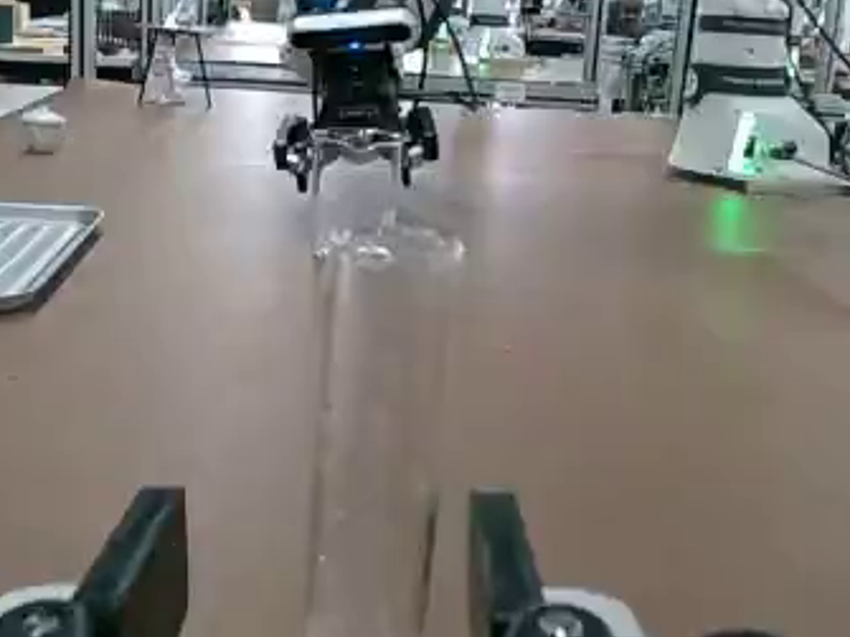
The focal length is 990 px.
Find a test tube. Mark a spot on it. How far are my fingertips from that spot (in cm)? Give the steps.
Where the fingertips would meet: at (330, 534), depth ≈ 15.6 cm
Test tube: at (386, 270), depth ≈ 13.0 cm
Ahead = object depth − fingertip depth = 13.0 − 15.6 = -2.6 cm
Right of the fingertips ≈ 0.9 cm
Down from the fingertips ≈ -4.3 cm
Distance = √(ahead² + right² + down²) = √((-2.6)² + 0.9² + (-4.3)²) = 5.1 cm
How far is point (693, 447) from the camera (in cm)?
49.0
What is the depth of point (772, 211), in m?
1.08
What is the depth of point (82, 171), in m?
1.06
